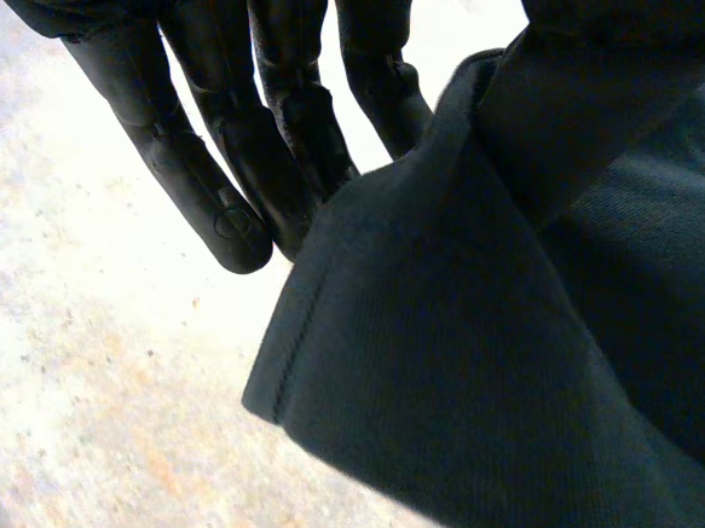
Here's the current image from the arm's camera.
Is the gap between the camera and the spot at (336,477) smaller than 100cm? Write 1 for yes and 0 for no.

1

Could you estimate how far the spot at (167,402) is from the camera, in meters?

Its depth is about 0.716m.

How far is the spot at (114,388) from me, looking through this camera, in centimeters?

Maybe 72.3cm.

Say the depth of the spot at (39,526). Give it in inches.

It's about 25.8in away.

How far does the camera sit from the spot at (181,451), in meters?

Estimated at 0.690m.

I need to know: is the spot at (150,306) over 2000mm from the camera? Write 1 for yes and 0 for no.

0

